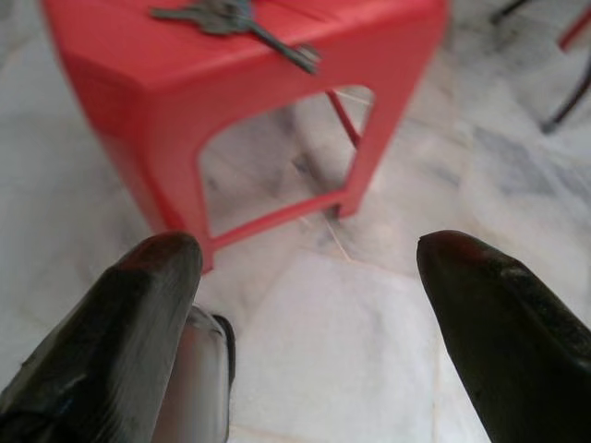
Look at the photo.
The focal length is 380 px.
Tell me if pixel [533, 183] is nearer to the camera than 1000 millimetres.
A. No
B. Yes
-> B
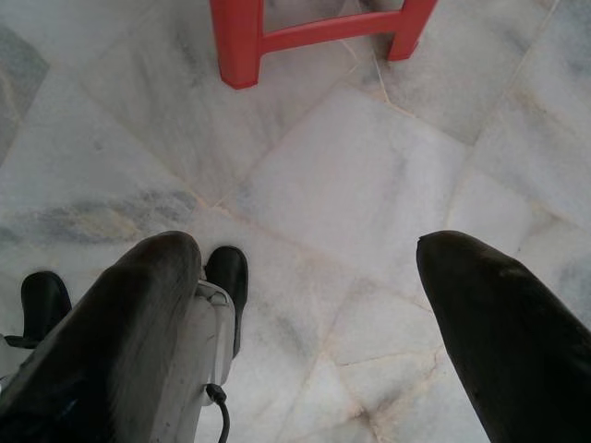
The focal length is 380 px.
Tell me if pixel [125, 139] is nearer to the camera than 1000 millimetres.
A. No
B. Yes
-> B
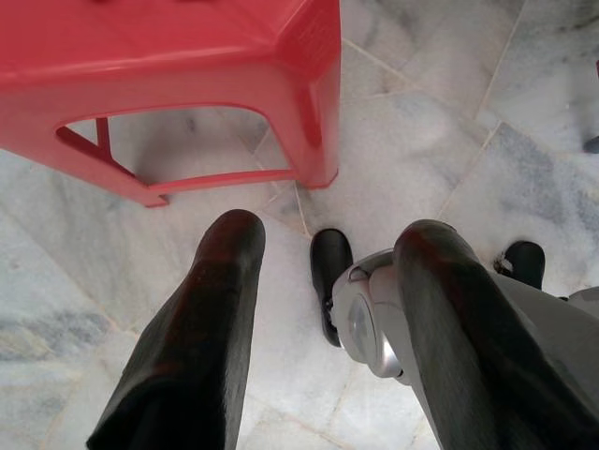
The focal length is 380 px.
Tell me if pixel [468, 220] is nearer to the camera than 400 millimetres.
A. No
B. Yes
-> A
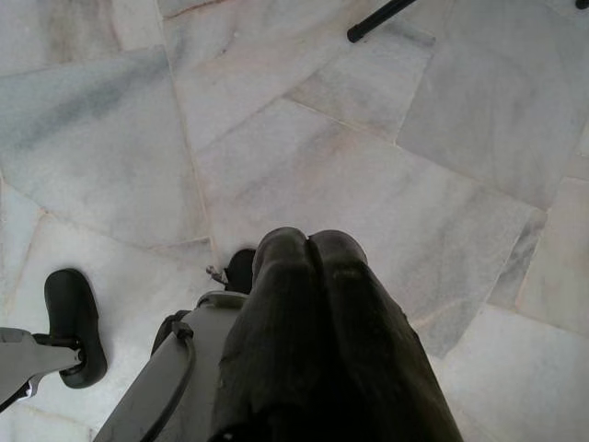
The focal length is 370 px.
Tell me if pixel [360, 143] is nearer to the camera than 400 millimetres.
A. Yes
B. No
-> B
